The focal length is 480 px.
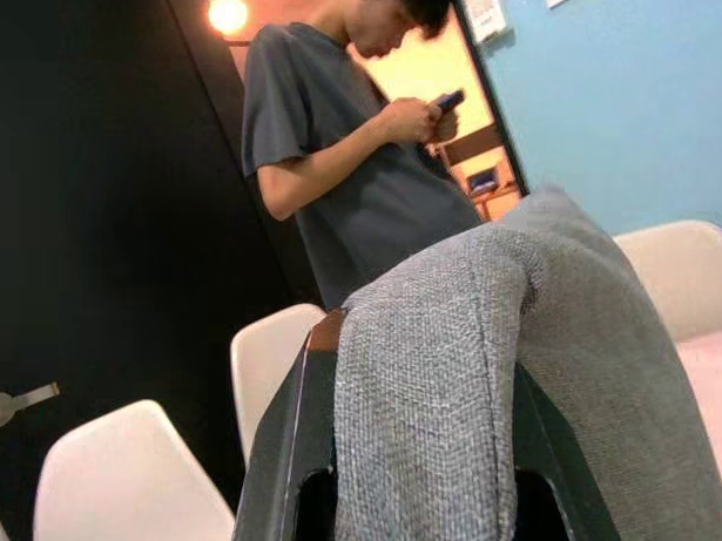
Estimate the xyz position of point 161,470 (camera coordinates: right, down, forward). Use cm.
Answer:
(-39.5, 39.5, 94.2)

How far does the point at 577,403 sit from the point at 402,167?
90.5cm

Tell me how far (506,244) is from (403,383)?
0.040 meters

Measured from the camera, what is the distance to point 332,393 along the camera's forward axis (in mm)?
71

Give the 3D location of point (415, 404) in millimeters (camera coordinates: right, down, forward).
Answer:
(7, 18, 66)

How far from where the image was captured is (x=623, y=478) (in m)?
0.091

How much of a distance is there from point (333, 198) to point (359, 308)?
90.2 centimetres

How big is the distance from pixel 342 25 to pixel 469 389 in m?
1.056

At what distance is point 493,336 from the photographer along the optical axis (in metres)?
0.071

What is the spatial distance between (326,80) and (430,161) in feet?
0.899

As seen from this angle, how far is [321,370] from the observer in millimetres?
75

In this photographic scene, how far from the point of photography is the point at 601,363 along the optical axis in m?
0.105

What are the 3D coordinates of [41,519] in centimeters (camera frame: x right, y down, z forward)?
(-55.7, 43.4, 83.3)

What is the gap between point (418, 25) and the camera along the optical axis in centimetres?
92.5

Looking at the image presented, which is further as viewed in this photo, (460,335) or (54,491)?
(54,491)

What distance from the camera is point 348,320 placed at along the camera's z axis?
0.083m

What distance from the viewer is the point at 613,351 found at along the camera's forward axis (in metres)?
0.110

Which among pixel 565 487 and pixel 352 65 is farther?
pixel 352 65

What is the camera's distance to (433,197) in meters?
0.987

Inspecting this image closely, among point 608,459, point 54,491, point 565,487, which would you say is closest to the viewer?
point 565,487

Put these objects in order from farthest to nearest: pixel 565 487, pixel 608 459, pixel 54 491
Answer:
1. pixel 54 491
2. pixel 608 459
3. pixel 565 487

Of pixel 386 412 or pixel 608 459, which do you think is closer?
pixel 386 412

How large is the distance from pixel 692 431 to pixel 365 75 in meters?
1.027
